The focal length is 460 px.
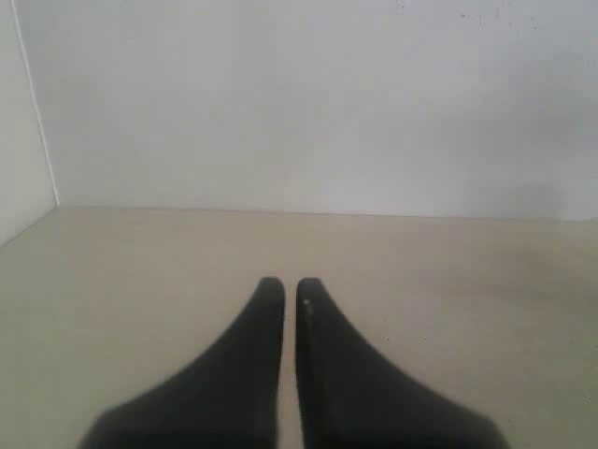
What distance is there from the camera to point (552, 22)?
534 millimetres

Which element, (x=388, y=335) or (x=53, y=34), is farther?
(x=53, y=34)

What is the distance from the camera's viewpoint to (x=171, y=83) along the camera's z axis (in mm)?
574

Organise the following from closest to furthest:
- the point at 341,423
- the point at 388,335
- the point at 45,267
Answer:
the point at 341,423 < the point at 388,335 < the point at 45,267

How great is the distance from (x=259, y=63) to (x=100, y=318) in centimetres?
33.4

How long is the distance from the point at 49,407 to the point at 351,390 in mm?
359

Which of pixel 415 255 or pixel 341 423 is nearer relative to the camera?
pixel 341 423

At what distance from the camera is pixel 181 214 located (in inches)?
25.35

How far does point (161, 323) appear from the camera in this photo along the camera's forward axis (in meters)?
0.43

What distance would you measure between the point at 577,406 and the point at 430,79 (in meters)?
0.37

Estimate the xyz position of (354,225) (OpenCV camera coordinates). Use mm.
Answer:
(75, 29, 605)

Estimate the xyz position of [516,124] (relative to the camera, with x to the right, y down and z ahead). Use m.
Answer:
(0.273, -0.098, 0.579)

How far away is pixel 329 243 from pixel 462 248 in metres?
0.16

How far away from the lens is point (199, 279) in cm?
49.6

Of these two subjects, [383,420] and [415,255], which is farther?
[415,255]

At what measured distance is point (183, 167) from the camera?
0.62 m

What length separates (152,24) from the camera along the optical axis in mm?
549

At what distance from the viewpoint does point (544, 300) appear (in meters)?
0.45

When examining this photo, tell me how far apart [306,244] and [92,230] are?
0.922 ft

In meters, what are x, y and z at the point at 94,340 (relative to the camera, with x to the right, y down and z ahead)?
(-0.180, 0.121, 0.413)

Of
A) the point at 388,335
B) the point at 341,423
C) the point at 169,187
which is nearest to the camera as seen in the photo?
the point at 341,423

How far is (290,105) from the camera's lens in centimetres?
57.7

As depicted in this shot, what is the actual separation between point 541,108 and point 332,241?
0.30 m
